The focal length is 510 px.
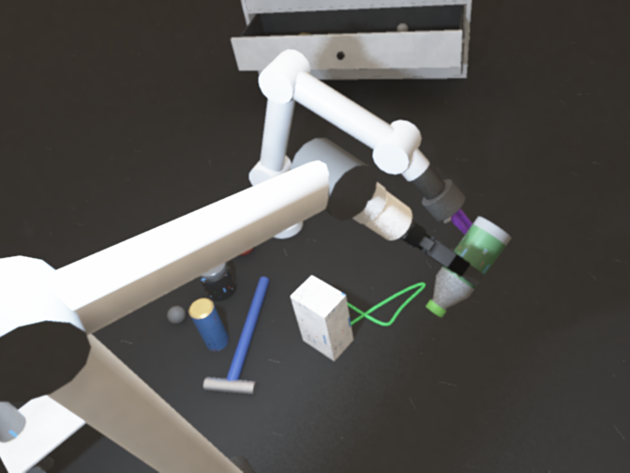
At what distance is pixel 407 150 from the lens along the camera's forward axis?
1033mm

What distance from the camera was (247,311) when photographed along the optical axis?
1247 millimetres

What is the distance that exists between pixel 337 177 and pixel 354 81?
4.810ft

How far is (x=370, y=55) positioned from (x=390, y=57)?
0.212 feet

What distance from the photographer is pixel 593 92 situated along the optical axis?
1678 mm

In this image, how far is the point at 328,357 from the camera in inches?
44.07

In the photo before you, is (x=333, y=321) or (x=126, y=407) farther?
(x=333, y=321)

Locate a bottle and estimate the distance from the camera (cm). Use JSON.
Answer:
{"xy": [480, 258], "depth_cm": 77.1}

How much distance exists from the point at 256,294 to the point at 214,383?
242 mm

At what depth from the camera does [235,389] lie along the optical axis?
3.533 ft

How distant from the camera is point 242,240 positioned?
0.514 metres

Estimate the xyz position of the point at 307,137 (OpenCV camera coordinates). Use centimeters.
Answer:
(-2.7, -33.4, 173.6)

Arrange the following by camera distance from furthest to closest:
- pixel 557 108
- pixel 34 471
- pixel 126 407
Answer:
pixel 557 108 → pixel 34 471 → pixel 126 407

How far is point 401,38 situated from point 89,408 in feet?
4.810

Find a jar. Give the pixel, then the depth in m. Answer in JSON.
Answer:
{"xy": [218, 282], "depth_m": 1.232}

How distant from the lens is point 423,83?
187.2 centimetres

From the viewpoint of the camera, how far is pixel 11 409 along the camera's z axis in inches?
35.28

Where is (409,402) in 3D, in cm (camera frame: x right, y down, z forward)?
(18.8, 33.0, 102.1)

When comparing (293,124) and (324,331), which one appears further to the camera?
(293,124)

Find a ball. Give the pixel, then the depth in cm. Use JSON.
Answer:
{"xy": [176, 314], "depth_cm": 122.3}
